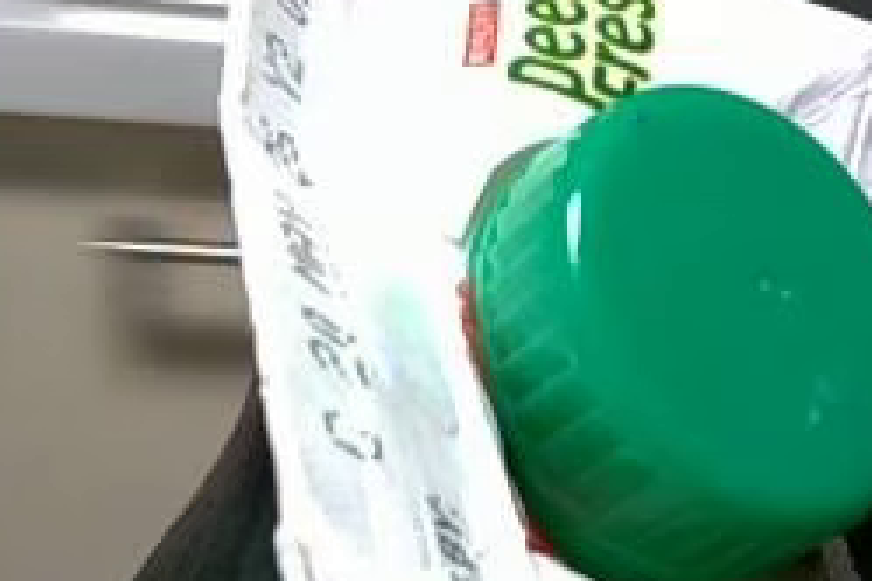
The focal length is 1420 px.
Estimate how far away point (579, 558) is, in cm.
7.5
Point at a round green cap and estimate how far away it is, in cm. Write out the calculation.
Pixel: (698, 320)
Opposite edges: (605, 113), (783, 558)
Size in the image = sqrt((783 - 605)^2 + (558 - 113)^2) = 479 px
Real size ≈ 2.6 cm
Depth = focal length * real size / size in the image = 1420 * 2.6 / 479 = 7.7 cm
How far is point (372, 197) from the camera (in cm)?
8.6
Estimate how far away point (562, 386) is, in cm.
7.2
